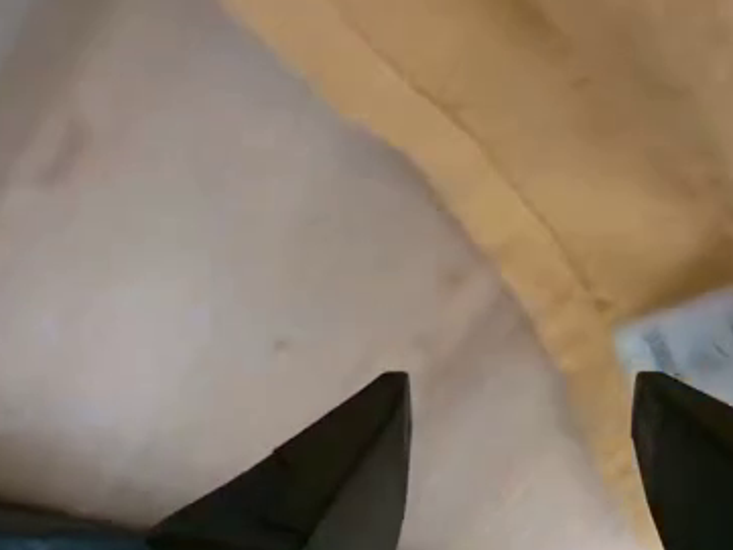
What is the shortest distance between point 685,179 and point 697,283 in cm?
2.5

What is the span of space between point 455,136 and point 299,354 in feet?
0.210

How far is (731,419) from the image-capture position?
0.080 meters

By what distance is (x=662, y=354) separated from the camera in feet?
0.507

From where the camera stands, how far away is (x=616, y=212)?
5.91 inches

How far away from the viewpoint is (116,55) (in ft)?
0.480

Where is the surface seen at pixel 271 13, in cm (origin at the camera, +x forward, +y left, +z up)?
(14.3, 2.0, 5.5)

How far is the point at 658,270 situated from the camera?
152 mm

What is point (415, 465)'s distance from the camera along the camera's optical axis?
171 mm

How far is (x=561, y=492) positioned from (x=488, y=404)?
0.034 meters

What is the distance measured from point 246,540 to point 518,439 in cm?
12.3

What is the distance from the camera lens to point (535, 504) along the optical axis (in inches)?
6.81

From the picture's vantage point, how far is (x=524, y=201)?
151mm

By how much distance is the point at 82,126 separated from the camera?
0.151m

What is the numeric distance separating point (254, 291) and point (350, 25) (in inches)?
2.51

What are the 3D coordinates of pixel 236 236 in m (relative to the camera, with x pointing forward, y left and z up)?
(0.156, 0.029, 0.009)

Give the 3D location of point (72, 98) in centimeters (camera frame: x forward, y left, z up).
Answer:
(14.9, 6.2, 3.8)

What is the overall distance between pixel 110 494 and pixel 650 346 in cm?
14.2
